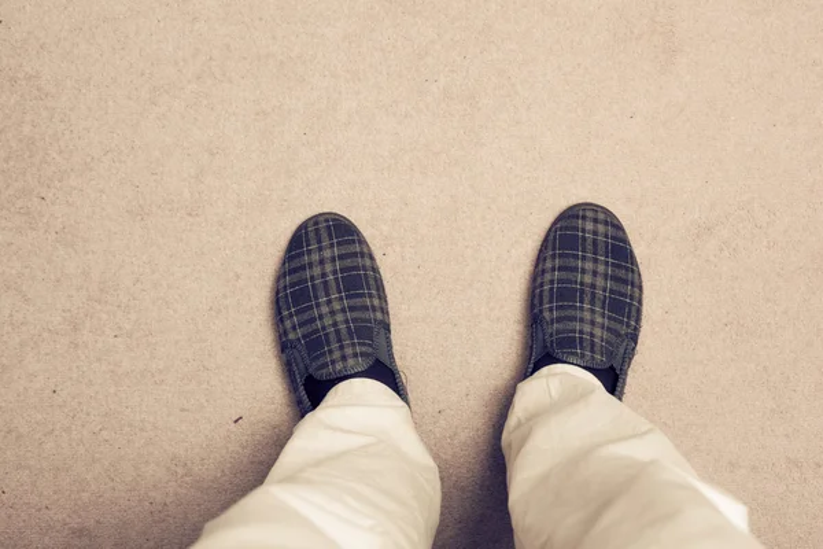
To fit around the plaid slipper at 331,305, the fingers should spread 10.5 cm.
Relative to the camera, the plaid slipper at 331,305 sits at a depth of 80.1 cm.
